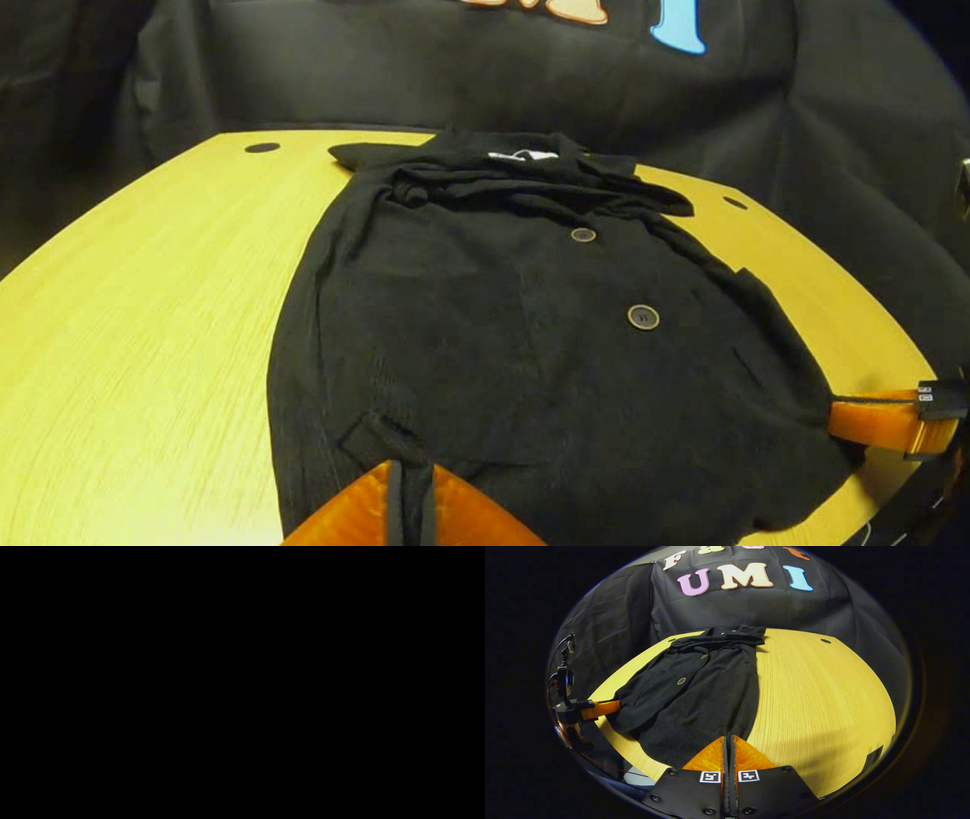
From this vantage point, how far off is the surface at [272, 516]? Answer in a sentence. It's roughly 10.7 cm from the lens.
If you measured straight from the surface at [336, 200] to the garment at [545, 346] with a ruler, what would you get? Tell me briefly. Best guess: 21.8 cm.
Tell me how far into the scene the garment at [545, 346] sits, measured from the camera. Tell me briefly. About 21.2 cm.
